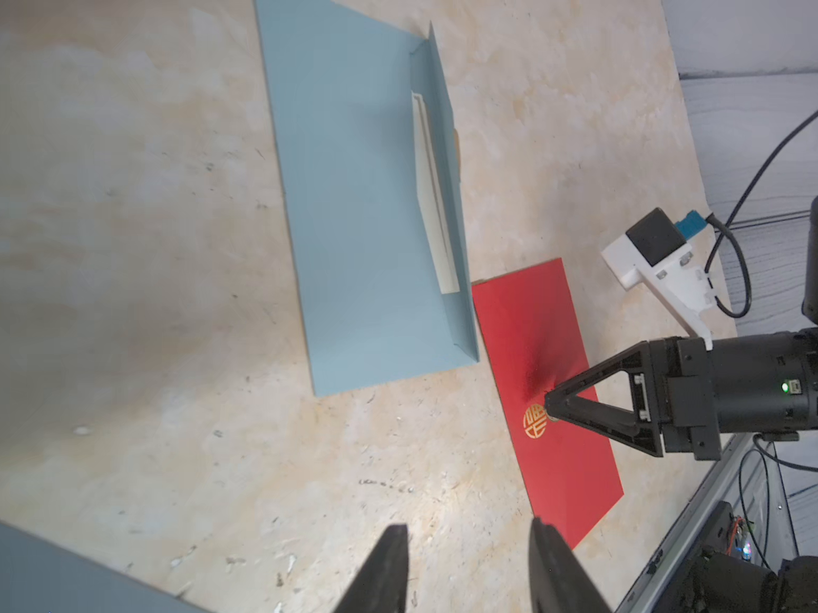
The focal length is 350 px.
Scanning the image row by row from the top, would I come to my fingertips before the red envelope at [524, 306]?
no

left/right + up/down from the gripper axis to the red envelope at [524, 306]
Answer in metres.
right 0.052, then down 0.022

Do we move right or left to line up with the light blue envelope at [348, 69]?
left

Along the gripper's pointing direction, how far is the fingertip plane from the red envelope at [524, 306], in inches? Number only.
8.0

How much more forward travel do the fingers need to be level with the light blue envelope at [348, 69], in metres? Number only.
0.200

